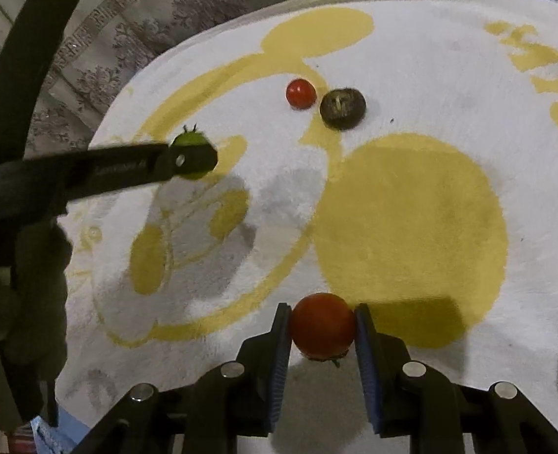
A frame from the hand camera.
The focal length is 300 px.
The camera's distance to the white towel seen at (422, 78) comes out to 22.7 centimeters.
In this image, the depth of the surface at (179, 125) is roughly 34.2 centimeters.
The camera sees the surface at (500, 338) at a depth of 13.3 centimeters.
